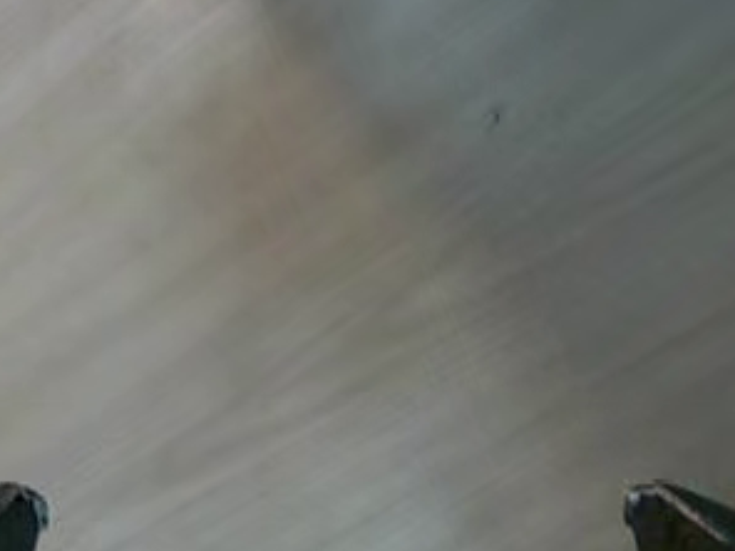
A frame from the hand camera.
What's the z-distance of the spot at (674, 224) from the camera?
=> 19.9 inches
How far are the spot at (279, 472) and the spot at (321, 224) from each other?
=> 5.4 inches
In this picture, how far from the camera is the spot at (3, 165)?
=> 21.6 inches
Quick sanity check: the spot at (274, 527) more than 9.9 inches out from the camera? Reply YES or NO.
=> YES
